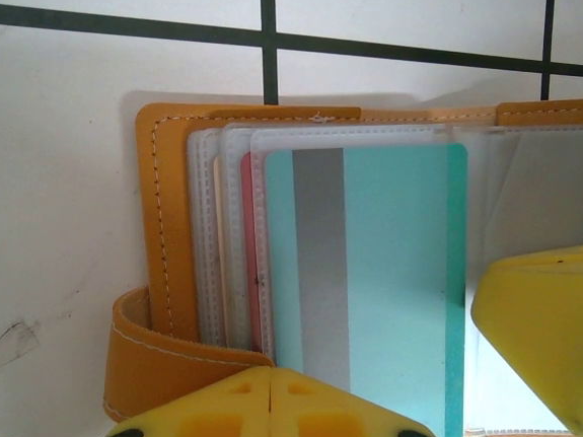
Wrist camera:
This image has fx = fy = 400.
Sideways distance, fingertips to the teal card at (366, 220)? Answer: 23mm to the right
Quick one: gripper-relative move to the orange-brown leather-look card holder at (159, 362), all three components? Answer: 22mm to the left, 15mm up, 8mm back
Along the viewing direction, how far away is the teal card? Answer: ~97mm
